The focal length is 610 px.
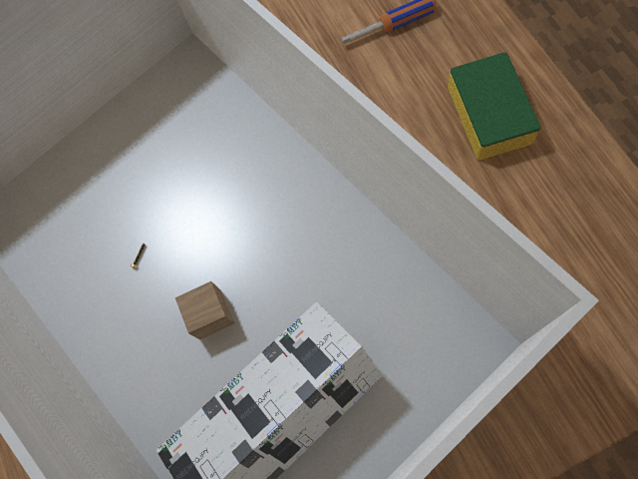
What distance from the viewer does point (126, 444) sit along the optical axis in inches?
25.65

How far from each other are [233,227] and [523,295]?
13.81 inches

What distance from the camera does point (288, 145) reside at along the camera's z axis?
76.7cm

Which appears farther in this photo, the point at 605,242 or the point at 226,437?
the point at 605,242

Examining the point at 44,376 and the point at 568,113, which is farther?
the point at 568,113

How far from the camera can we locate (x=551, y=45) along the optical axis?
57.94 inches

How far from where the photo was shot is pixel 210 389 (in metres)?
0.682

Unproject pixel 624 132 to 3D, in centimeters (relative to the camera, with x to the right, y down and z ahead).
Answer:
(69.0, -24.2, 138.3)

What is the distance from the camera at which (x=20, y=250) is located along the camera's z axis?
2.493 feet

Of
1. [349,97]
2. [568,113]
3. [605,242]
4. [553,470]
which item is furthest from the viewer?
[568,113]

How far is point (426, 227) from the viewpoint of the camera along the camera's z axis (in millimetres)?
631

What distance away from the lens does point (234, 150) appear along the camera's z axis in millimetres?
773

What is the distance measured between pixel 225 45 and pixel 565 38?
104.5 centimetres

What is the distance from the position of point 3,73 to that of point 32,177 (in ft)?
0.521

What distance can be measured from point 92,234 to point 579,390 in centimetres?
59.0

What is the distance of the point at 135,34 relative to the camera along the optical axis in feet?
2.511

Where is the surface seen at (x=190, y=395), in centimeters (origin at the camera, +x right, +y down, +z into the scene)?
(-14.3, 17.4, 68.2)

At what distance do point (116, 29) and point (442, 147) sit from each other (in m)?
0.419

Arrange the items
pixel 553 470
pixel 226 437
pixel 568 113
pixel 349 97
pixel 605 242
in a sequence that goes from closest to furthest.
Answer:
pixel 349 97
pixel 226 437
pixel 553 470
pixel 605 242
pixel 568 113

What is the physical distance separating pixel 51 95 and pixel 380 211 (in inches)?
16.57

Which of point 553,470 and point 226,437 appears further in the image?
point 553,470

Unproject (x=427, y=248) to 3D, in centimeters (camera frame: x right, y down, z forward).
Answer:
(12.1, 1.1, 68.6)

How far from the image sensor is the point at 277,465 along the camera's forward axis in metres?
0.607
